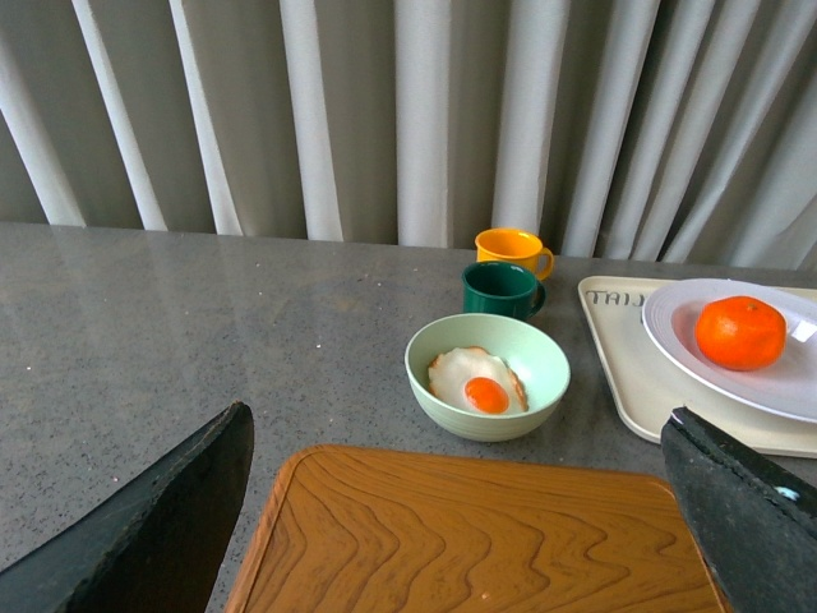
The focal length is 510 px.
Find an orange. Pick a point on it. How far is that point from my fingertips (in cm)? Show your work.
Where the fingertips would meet: pixel (452, 421), depth ≈ 10.2 cm
Orange: pixel (738, 328), depth ≈ 45.0 cm
Forward = object depth - fingertip depth = 45.0 - 10.2 = 34.8 cm
Right of the fingertips ≈ 28.6 cm
Down from the fingertips ≈ -0.8 cm
Straight-line distance = √(forward² + right² + down²) = √(34.8² + 28.6² + (-0.8)²) = 45.1 cm
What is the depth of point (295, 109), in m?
0.612
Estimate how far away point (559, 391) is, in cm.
37.5
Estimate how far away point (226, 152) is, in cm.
64.1
